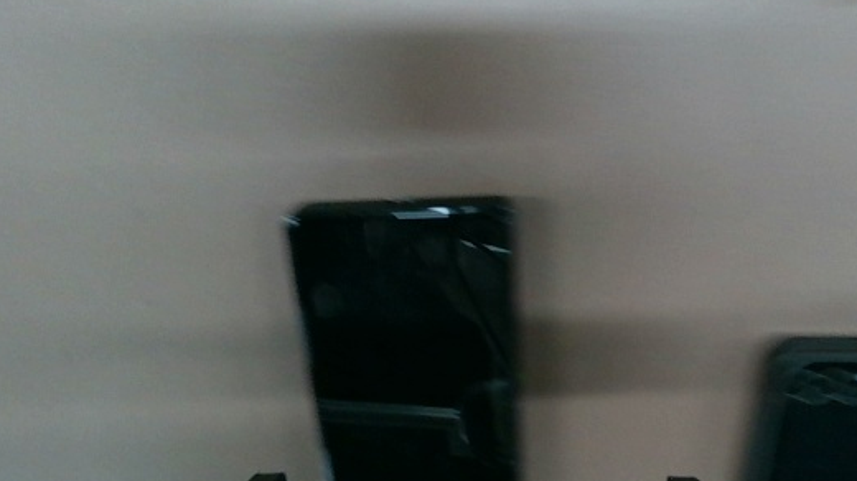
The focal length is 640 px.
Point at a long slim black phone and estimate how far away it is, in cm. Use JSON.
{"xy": [404, 282], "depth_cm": 20.1}
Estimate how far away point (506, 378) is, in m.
0.216
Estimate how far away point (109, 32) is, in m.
0.181
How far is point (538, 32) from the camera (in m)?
0.186
